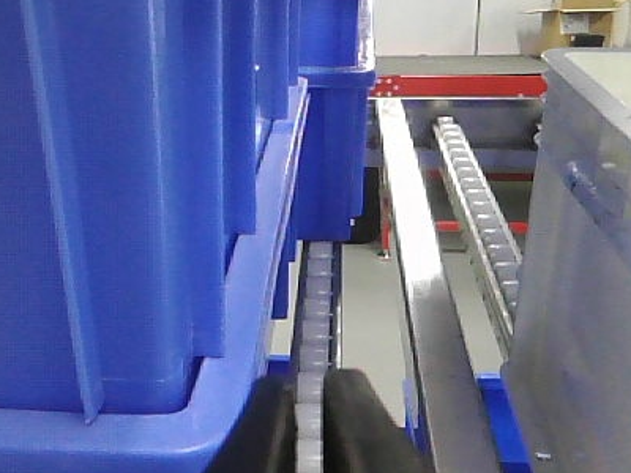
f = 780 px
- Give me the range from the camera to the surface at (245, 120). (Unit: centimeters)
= 31.4
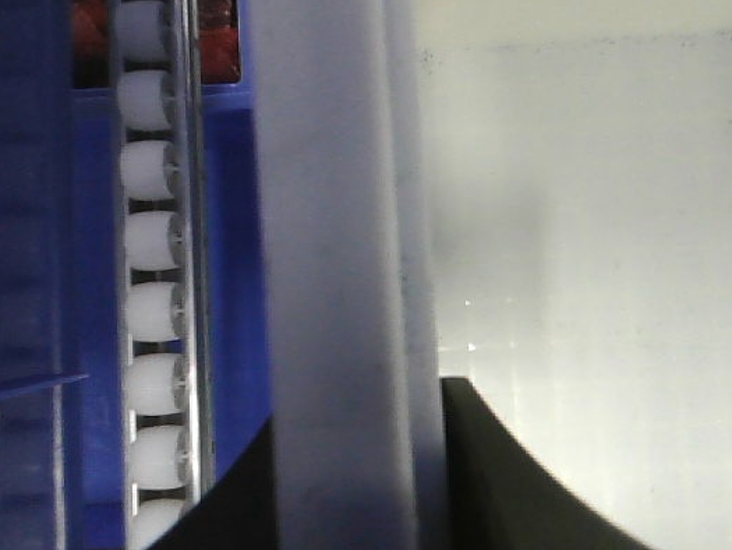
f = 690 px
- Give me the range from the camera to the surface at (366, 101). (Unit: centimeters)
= 8.5
